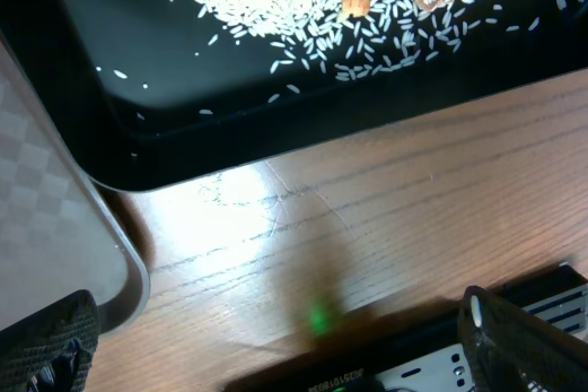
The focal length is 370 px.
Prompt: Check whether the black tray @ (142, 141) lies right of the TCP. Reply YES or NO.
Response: NO

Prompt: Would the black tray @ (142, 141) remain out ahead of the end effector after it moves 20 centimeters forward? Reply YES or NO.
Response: NO

